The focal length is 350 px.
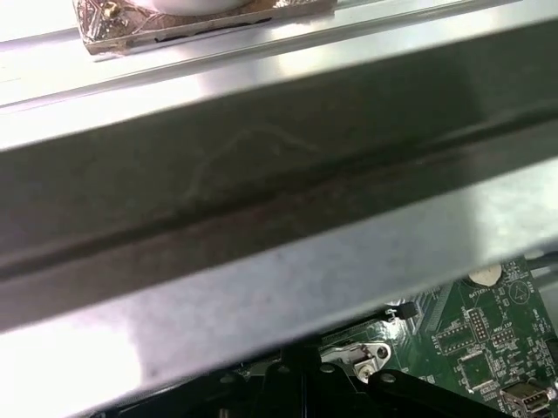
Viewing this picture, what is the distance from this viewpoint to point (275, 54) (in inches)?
8.60

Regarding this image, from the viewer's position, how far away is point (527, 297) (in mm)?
188

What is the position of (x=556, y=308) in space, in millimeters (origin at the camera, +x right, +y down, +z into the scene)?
(166, 57, 204)

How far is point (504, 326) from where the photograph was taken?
184mm

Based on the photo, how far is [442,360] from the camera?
177mm

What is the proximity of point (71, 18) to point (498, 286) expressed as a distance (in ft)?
0.971

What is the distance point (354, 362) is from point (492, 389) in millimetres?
77

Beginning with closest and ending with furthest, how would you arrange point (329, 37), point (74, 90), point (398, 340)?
point (398, 340) < point (74, 90) < point (329, 37)

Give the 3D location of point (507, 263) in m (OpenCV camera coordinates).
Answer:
(0.126, 0.028, 0.187)

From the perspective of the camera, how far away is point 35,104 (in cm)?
20.0

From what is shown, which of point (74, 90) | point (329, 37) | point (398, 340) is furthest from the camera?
point (329, 37)

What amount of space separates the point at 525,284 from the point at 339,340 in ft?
0.363

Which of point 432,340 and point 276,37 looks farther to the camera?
point 276,37

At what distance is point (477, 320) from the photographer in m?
0.183

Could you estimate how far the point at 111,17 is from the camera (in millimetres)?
203

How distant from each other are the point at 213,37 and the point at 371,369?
0.214 m

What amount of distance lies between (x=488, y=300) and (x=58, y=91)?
0.895 ft

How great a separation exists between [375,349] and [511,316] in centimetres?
8.0

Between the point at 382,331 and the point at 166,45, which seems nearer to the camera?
the point at 382,331

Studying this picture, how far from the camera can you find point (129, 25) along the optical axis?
20.4 centimetres

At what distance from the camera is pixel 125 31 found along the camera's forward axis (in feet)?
0.667

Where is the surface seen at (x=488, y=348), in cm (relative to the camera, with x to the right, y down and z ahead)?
(11.1, 7.2, 18.1)

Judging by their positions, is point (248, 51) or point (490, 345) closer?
point (490, 345)
